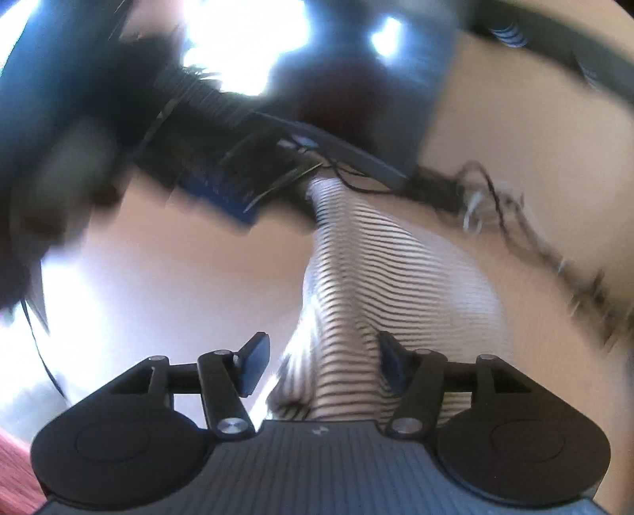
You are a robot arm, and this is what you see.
the spot at pixel [427, 381] range from camera: 7.6 cm
distance camera to the spot at pixel [538, 170]: 32.9 cm
depth to the spot at pixel [493, 401]: 6.2 cm
distance camera to the spot at pixel [111, 295]: 21.5 cm
